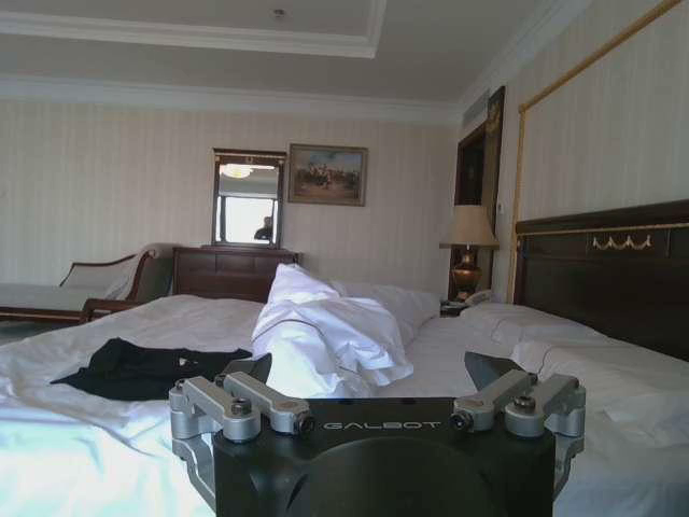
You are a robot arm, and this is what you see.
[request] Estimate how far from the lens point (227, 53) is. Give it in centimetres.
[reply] 339.8 centimetres
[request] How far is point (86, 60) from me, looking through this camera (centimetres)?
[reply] 368.9 centimetres
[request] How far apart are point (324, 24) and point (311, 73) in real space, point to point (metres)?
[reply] 0.642 metres
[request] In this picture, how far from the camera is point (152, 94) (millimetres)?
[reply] 4241 millimetres
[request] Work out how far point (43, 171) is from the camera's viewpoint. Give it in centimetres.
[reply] 423.9 centimetres
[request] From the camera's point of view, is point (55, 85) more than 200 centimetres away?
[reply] yes
